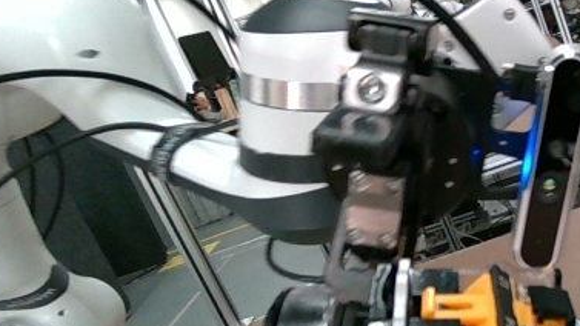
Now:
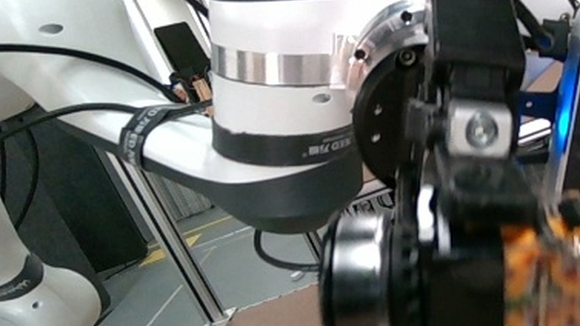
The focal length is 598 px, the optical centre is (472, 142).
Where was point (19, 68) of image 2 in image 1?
[57, 91]
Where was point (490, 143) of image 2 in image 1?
moved
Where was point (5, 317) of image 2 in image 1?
[33, 324]
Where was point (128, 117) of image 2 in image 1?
[158, 136]
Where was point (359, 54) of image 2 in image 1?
moved
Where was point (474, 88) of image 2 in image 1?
moved
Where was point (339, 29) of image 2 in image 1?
moved
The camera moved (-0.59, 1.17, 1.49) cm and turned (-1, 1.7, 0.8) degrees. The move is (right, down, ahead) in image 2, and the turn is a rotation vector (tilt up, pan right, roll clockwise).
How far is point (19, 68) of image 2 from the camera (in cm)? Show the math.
Same point in image 1: (57, 91)
Lens distortion: too large to triangulate
Depth ≈ 41.9 cm
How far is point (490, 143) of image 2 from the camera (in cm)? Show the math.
Same point in image 1: it moved, so can't triangulate
Depth ≈ 23.9 cm
